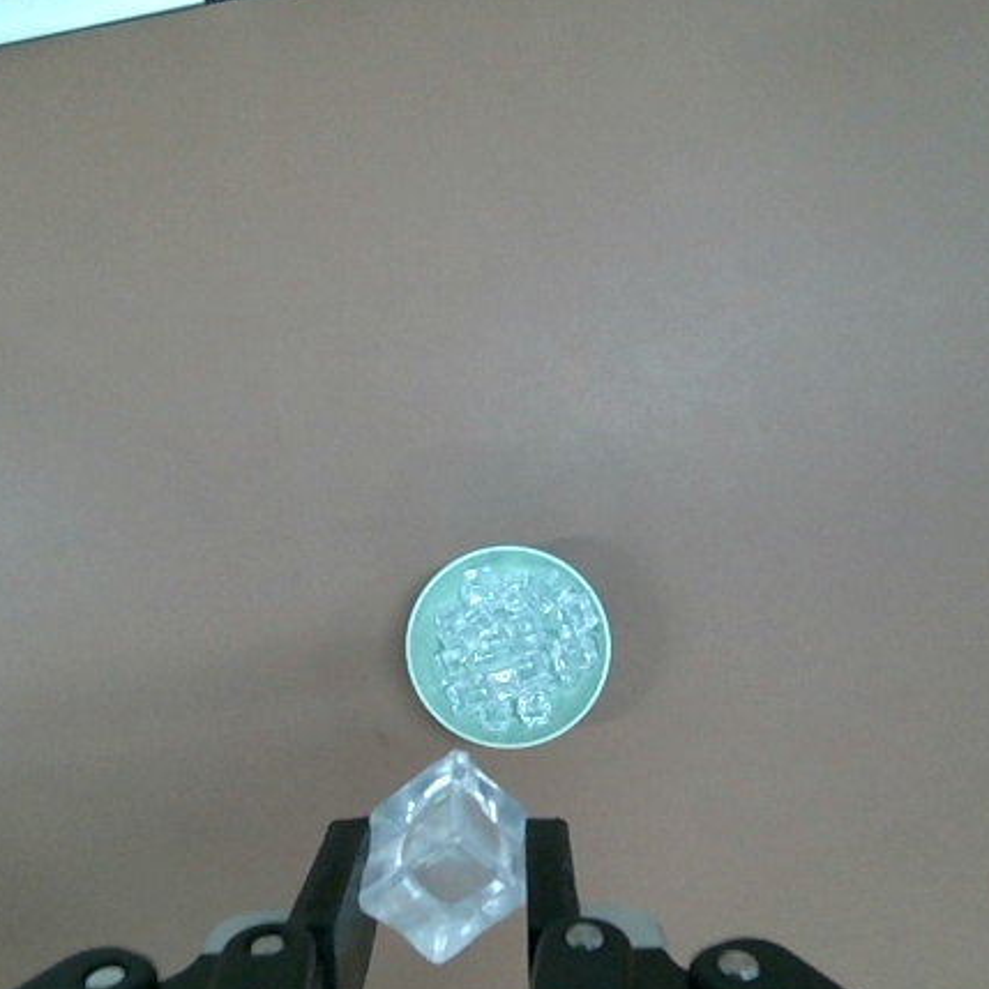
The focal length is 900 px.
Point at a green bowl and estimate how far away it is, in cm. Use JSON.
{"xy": [570, 706], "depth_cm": 59.6}
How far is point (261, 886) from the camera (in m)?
0.656
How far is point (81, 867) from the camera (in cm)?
66.0
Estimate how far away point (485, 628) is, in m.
0.607
